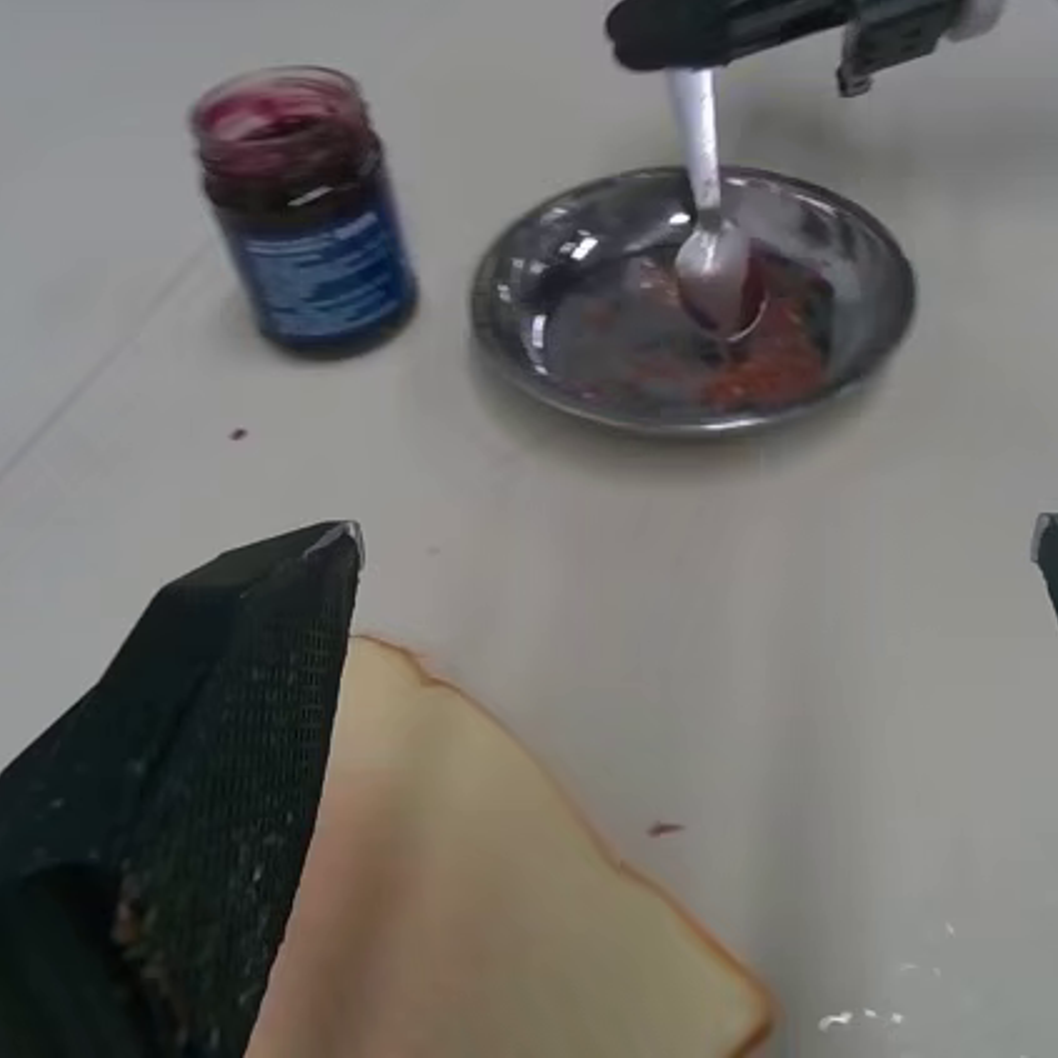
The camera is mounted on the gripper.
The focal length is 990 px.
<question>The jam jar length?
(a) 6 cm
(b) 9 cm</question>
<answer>b</answer>
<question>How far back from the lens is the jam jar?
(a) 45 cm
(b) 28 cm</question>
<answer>b</answer>
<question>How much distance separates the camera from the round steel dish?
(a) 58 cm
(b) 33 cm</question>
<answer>b</answer>
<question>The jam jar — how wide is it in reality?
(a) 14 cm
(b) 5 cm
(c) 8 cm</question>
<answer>b</answer>
